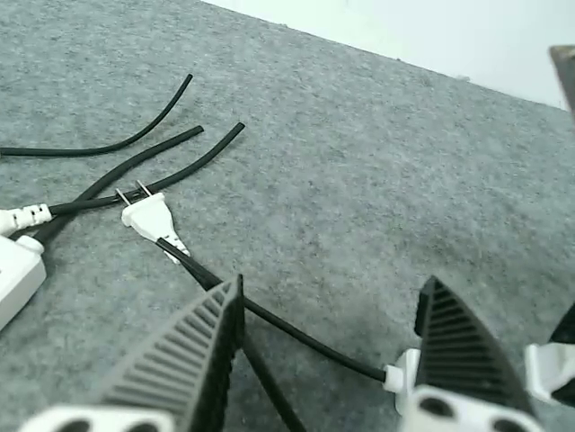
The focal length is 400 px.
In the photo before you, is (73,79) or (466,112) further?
(466,112)

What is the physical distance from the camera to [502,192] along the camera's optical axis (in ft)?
0.897

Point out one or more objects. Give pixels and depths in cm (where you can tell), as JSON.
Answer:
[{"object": "black cord", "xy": [287, 328]}, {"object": "loose plug", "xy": [145, 215], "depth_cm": 18.6}]

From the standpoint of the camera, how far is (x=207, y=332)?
9.9cm

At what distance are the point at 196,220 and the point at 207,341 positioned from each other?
4.33 inches

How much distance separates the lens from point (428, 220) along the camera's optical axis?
0.240 meters

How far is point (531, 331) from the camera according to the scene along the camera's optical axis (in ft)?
0.705

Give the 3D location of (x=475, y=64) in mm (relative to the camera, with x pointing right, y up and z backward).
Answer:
(168, 135, -360)

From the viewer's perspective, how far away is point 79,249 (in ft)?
0.575

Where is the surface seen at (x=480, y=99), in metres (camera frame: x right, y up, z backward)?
(0.162, 0.098, -0.339)

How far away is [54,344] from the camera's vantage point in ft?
0.500

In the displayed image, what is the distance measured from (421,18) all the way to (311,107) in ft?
0.508

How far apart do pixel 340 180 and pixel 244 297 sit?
0.321ft

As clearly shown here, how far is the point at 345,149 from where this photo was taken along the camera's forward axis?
0.258 m

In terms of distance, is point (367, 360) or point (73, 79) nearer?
point (367, 360)

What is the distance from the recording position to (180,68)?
26.0cm

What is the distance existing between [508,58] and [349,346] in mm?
307

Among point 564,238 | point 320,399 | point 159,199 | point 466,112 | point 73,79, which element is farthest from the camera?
point 466,112
